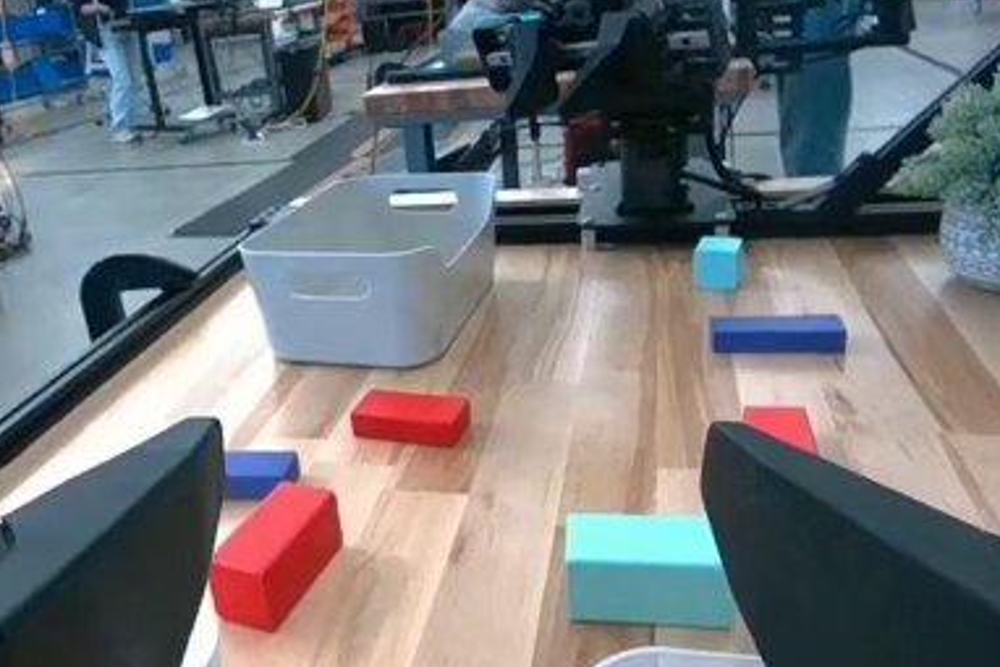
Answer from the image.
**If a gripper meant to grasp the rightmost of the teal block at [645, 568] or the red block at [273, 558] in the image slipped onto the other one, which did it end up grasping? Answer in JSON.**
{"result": "the red block"}

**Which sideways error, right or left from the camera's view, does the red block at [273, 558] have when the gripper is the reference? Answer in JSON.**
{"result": "left"}

